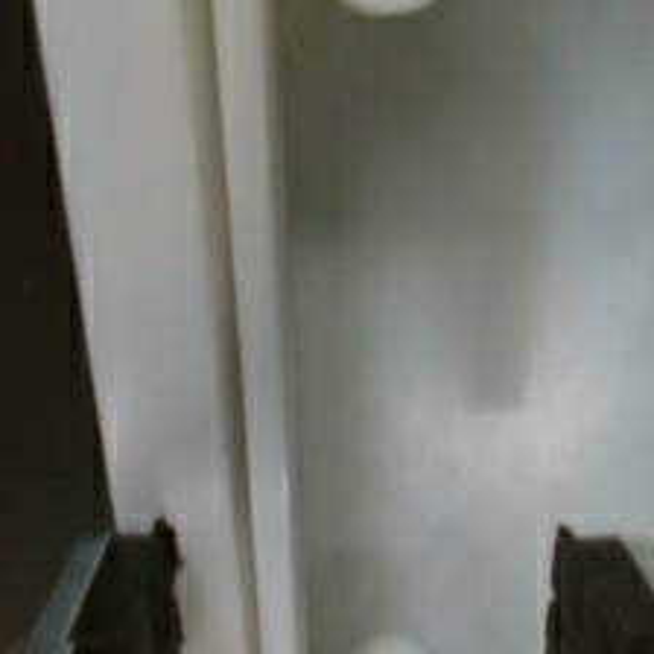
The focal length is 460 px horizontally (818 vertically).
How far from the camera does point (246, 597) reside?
82 millimetres

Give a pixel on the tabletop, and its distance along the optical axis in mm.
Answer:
(439, 322), 102 mm

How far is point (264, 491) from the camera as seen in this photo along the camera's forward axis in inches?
3.08

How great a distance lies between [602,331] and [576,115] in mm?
28

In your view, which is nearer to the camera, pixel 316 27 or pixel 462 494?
pixel 316 27

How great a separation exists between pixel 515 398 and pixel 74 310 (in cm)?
10.0

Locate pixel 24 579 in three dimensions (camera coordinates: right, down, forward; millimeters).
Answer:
(-78, 37, 118)

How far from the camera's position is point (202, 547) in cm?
7.9

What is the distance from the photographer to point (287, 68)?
0.091 meters

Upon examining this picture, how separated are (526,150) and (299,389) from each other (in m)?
0.056

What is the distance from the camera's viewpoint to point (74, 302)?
0.102m

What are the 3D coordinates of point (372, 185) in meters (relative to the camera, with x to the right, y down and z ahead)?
(0.008, -0.016, 0.096)

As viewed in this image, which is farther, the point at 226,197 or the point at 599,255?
the point at 599,255

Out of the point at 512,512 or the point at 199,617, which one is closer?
the point at 199,617

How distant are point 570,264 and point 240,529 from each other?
2.95 inches

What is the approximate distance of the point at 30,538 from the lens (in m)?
0.115

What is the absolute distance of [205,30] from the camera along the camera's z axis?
6.5cm

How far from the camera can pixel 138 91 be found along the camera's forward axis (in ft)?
0.215
